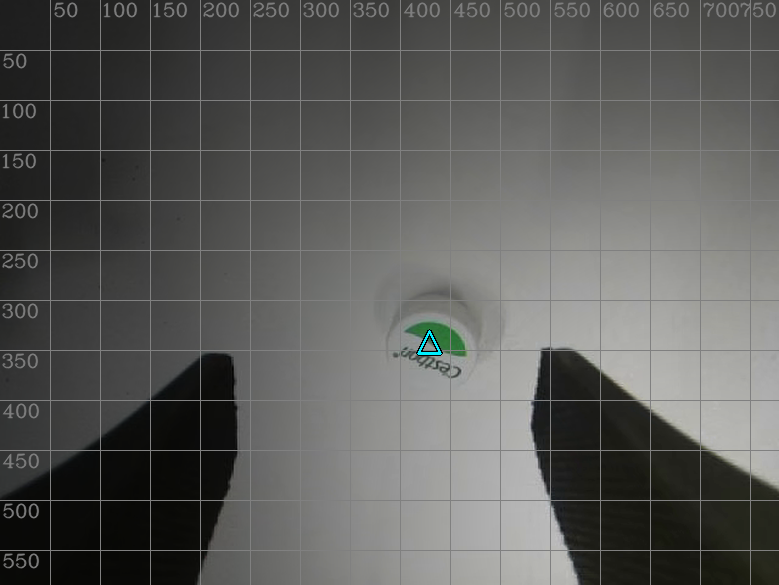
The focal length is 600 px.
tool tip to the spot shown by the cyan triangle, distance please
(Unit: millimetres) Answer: 68 millimeters from the fingertips.
